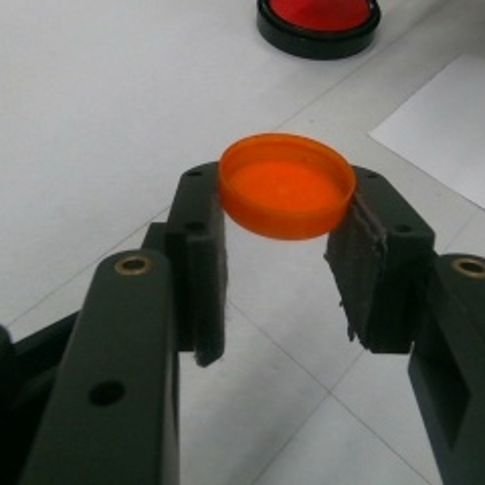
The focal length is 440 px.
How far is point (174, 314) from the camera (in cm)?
7.7
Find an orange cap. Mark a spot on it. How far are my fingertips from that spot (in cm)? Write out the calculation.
Where the fingertips would meet: pixel (268, 223), depth: about 10.8 cm
Orange cap: pixel (287, 186), depth: about 10.7 cm
Ahead = object depth - fingertip depth = 10.7 - 10.8 = -0.1 cm
Right of the fingertips: about 0.5 cm
Down from the fingertips: about -0.9 cm
Total distance = sqrt(ahead^2 + right^2 + down^2) = sqrt((-0.1)^2 + 0.5^2 + (-0.9)^2) = 1.0 cm
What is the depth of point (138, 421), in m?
0.050
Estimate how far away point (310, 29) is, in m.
0.229
